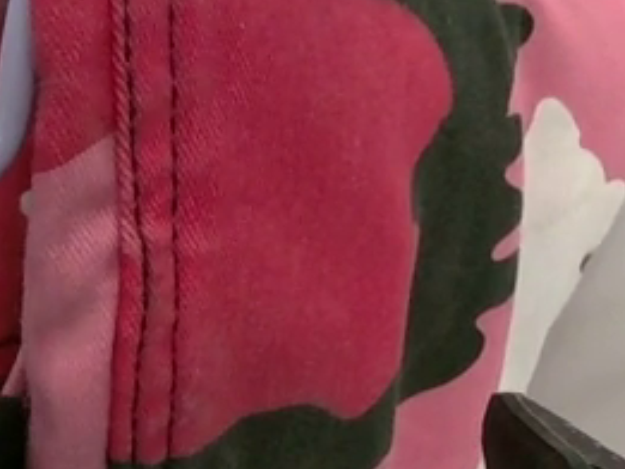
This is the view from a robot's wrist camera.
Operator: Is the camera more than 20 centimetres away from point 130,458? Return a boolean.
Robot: False
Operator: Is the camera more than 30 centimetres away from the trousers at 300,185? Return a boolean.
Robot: False
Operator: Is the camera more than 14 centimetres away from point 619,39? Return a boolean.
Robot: True
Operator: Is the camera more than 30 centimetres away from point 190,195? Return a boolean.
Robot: False
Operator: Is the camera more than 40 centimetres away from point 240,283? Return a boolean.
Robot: False
